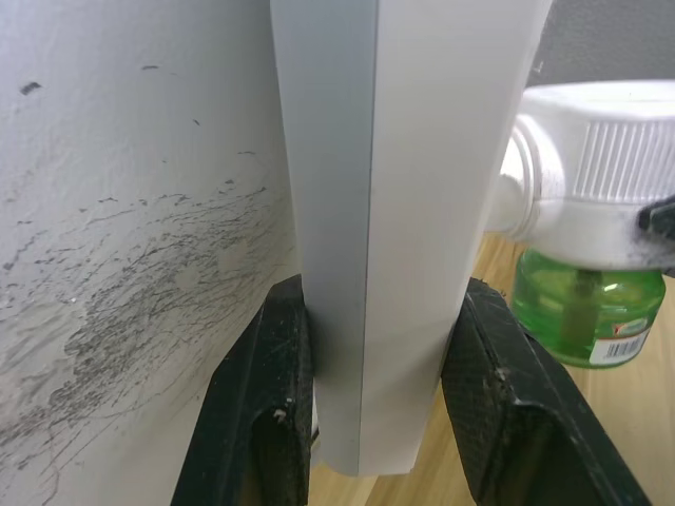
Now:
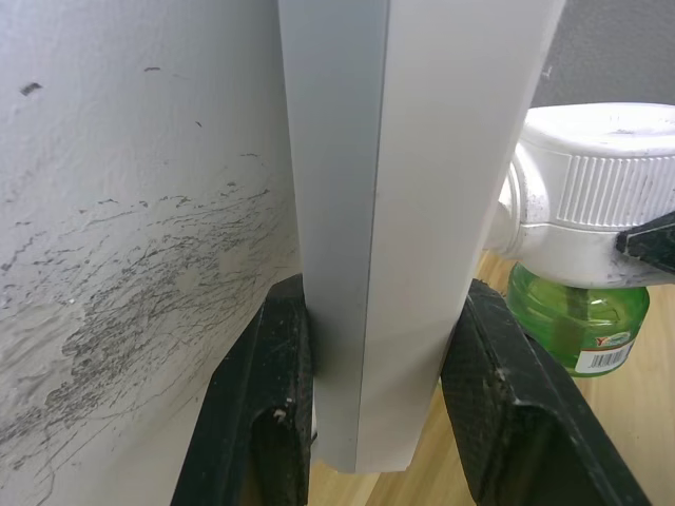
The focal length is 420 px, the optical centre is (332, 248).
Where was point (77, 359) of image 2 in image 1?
[79, 359]
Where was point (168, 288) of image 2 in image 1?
[168, 286]
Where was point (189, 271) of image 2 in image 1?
[188, 269]
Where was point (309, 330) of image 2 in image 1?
on the gripper
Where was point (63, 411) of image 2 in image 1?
[66, 411]
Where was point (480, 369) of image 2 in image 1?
on the gripper
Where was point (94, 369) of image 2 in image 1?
[96, 368]
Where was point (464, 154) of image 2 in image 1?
[455, 143]
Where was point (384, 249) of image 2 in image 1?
[380, 239]
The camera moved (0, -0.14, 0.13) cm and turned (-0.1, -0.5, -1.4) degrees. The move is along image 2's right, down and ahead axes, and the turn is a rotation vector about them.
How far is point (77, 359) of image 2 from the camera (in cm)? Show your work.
In image 1: (79, 359)
Lens distortion: small
With the camera's turn undone = (79, 359) rotated by (0.1, 0.5, 1.4) degrees = (81, 352)
Parallax in y = 352 - 359 = -7 px, too small to triangulate
Estimated depth ~ 9.0 cm
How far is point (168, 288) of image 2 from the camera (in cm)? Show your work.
In image 1: (168, 286)
Lens distortion: small
With the camera's turn undone = (168, 286) rotated by (0.1, 0.5, 1.4) degrees = (171, 281)
Parallax in y = 281 - 288 = -7 px, too small to triangulate
Estimated depth ~ 10.3 cm
